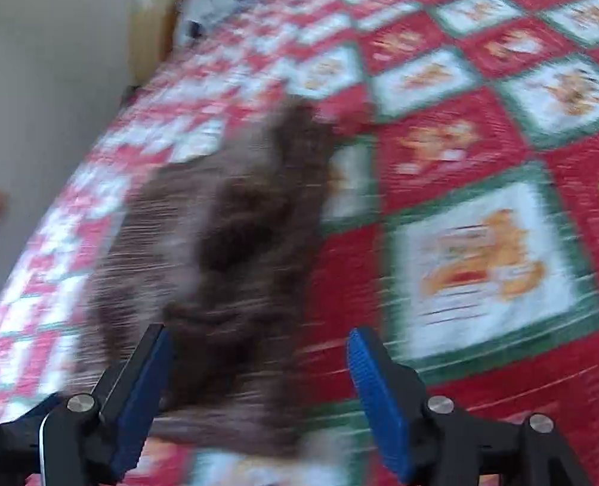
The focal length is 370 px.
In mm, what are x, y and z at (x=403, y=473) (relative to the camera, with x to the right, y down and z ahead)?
(23, 48, 63)

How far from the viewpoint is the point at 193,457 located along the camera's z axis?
0.146 m

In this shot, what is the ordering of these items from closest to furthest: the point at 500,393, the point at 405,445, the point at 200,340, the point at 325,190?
the point at 405,445, the point at 500,393, the point at 200,340, the point at 325,190

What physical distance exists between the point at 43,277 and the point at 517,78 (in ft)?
2.259

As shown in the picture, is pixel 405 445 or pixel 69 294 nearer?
pixel 405 445

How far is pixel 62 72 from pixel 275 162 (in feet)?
7.557

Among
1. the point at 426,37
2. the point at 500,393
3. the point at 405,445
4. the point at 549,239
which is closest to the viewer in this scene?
the point at 405,445

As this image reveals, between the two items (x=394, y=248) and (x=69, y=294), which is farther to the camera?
(x=69, y=294)

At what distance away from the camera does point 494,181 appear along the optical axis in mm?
164

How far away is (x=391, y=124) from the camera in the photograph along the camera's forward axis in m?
0.247

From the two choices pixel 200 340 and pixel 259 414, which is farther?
pixel 200 340

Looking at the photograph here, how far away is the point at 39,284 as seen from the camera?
51.4 centimetres

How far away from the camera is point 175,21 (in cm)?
150.8

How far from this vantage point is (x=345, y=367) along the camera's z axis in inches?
5.65

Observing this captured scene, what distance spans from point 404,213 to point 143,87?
1.378 m

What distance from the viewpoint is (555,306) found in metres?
0.109

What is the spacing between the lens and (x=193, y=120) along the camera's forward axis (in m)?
0.514

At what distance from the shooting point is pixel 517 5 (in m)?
0.261

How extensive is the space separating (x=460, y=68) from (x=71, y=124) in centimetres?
220.7

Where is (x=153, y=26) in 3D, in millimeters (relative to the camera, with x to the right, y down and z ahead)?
(-717, -1116, 1528)

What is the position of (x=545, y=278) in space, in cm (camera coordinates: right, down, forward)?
(9.6, 1.4, 11.9)

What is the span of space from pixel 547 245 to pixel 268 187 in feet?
0.497

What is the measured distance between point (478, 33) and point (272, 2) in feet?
2.763
